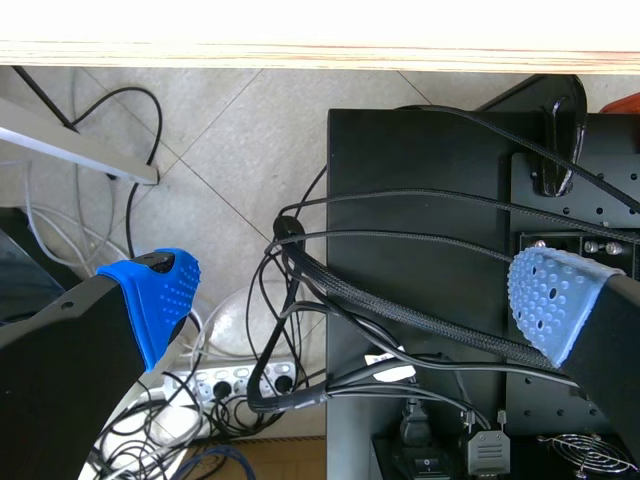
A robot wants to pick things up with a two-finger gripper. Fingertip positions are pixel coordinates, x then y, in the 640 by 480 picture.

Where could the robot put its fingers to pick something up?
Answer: [[419, 212], [425, 173]]

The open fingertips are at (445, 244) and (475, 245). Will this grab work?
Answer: No

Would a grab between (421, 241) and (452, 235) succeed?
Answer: No

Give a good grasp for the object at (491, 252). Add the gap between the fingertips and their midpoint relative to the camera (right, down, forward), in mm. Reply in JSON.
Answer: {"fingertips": [[393, 251], [397, 216]], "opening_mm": 26, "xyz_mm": [54, -11, 293]}

